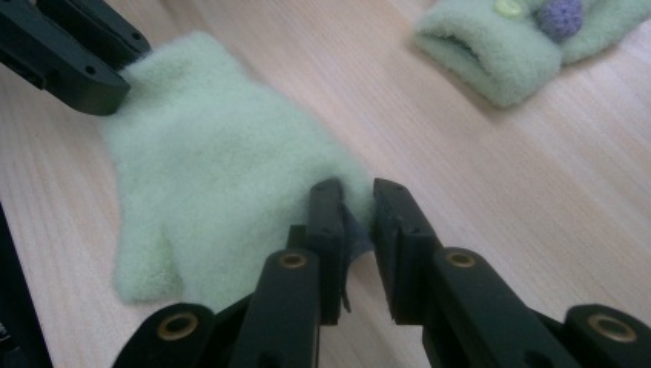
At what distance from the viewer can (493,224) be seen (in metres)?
0.12

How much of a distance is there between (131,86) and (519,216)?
0.472 ft

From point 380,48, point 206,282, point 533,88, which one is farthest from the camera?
point 380,48

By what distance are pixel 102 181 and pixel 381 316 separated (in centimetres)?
12.0

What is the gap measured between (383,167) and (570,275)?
2.98 inches

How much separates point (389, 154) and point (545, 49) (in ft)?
0.25

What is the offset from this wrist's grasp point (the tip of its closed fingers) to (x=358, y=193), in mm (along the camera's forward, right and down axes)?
(-20, 0, -4)

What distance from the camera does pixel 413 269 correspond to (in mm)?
71

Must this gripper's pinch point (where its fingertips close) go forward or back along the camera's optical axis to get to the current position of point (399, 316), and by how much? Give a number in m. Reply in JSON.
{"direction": "back", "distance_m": 0.040}

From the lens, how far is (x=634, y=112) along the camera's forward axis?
0.14 m

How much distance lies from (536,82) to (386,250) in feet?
0.34

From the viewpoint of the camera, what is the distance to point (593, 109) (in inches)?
5.48

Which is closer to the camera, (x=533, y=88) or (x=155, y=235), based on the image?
(x=155, y=235)

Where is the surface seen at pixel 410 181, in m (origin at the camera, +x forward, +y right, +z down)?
(0.130, 0.034, -0.001)

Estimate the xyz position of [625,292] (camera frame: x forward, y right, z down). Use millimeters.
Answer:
(114, 103, 37)

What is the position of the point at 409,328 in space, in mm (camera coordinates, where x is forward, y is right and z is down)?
(112, 28, 49)

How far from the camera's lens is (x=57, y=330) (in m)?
0.11

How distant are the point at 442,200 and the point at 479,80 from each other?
0.177 feet

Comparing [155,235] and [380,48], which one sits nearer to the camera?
[155,235]

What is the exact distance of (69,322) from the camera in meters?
0.12

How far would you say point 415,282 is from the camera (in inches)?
2.82

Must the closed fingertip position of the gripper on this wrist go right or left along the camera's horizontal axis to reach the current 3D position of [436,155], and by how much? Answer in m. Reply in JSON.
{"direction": "right", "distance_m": 0.036}

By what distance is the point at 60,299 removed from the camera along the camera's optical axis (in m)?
0.12

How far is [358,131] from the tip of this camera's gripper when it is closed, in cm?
3.9

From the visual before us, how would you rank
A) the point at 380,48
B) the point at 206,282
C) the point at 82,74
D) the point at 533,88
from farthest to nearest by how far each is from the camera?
the point at 380,48 → the point at 533,88 → the point at 82,74 → the point at 206,282

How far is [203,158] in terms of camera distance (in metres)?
0.11

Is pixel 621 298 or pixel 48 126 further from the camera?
pixel 48 126
